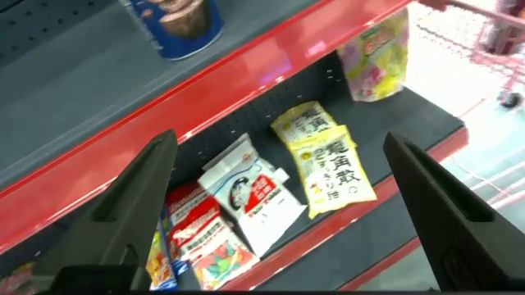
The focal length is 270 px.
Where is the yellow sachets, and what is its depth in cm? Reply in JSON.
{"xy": [328, 168], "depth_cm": 57.2}
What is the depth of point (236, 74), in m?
0.219
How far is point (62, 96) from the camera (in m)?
0.265
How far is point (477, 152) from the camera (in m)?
1.021
